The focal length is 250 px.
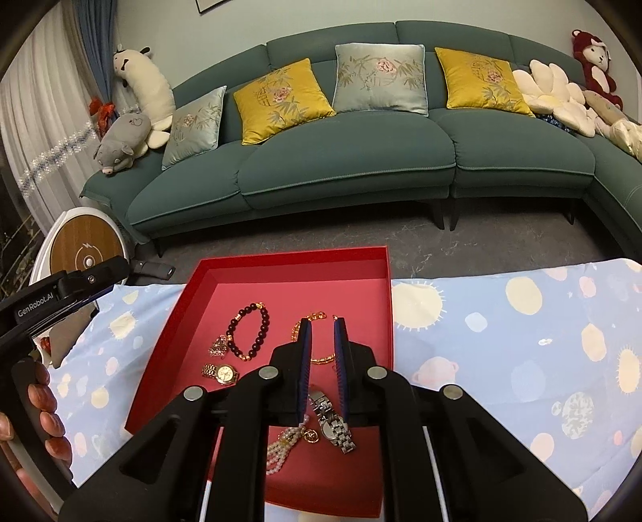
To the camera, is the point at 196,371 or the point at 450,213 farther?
the point at 450,213

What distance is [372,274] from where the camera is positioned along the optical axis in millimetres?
277

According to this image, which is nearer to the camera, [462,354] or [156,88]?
[462,354]

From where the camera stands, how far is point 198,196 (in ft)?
2.681

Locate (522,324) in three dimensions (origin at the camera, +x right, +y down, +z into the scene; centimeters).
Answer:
(20.8, 6.6, 18.7)

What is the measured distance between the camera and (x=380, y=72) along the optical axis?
78.8 centimetres

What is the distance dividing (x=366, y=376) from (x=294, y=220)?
42.58 inches

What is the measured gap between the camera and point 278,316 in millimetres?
275

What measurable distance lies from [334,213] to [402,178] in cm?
45.2

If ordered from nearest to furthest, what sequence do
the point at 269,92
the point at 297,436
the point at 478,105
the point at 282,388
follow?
1. the point at 282,388
2. the point at 297,436
3. the point at 478,105
4. the point at 269,92

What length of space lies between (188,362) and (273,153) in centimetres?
72.6

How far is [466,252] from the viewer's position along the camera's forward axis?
2.496 feet

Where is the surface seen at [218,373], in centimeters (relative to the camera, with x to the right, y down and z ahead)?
(-10.7, 11.6, 22.0)

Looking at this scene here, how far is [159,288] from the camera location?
361mm

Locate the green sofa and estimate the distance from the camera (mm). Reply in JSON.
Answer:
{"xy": [361, 160], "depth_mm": 669}

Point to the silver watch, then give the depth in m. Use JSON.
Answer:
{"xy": [333, 422], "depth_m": 0.172}

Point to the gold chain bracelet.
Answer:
(297, 327)

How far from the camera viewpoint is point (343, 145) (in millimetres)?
700

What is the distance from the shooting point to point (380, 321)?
240 millimetres

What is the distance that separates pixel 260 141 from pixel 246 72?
566 mm
